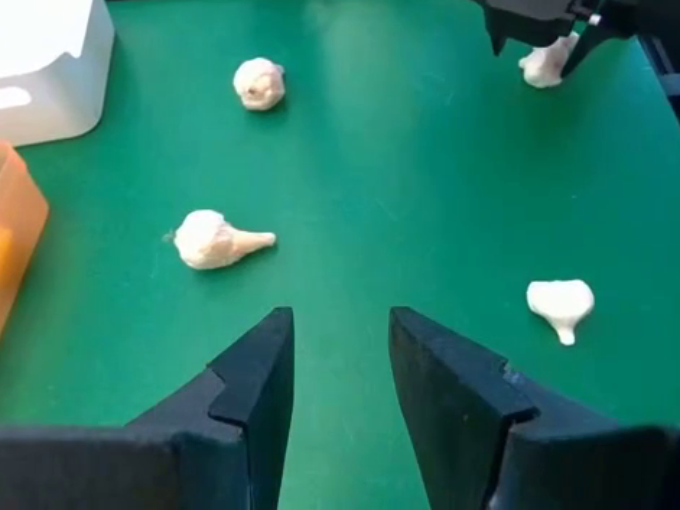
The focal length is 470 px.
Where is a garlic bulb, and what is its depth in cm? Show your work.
Location: (257, 77)
Endpoints: (257, 58), (260, 110)
Size in pixels = sqrt((260 - 257)^2 + (110 - 58)^2) = 52 px
True size ≈ 4.4 cm
Depth = focal length * true size / size in pixels = 470 * 4.4 / 52 = 39.8 cm
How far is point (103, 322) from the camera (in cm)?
34.4
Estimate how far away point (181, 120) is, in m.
0.443
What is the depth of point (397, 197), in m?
0.369
